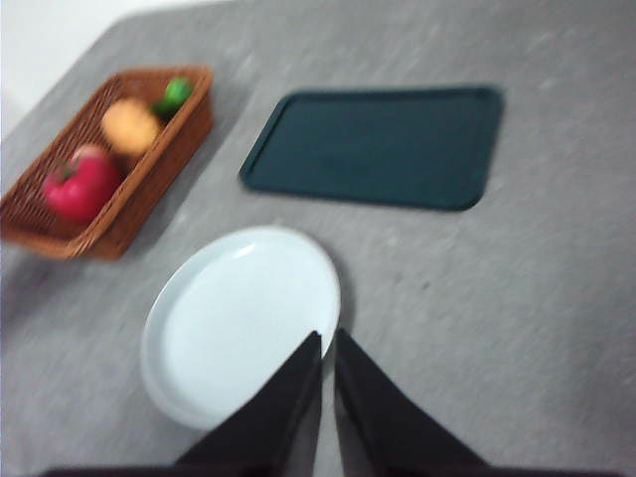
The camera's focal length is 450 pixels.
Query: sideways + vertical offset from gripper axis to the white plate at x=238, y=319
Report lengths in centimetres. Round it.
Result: 8 left / 14 down
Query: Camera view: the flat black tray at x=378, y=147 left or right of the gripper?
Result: right
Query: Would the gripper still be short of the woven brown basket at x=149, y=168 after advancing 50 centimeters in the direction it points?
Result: no
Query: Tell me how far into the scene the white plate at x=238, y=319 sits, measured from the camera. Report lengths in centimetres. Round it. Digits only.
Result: 40
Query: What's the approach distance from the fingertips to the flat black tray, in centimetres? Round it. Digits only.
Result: 36
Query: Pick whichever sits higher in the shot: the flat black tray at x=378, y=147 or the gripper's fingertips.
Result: the flat black tray at x=378, y=147
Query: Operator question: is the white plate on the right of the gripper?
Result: no
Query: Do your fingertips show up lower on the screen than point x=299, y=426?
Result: no
